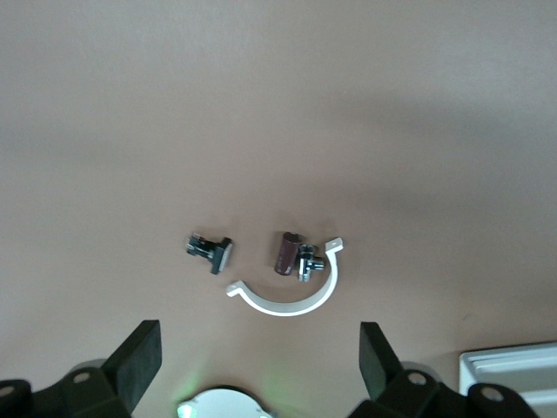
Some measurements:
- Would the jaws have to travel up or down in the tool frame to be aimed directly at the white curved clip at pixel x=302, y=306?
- Down
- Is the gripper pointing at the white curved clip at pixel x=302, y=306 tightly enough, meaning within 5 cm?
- No
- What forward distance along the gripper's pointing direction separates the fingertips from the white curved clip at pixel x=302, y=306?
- 37.6 cm
